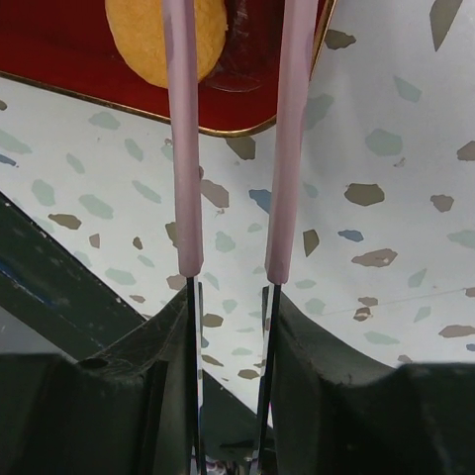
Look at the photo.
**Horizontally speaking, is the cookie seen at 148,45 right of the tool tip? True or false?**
False

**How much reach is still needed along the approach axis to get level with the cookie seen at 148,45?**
The cookie seen at 148,45 is 5.2 cm ahead.

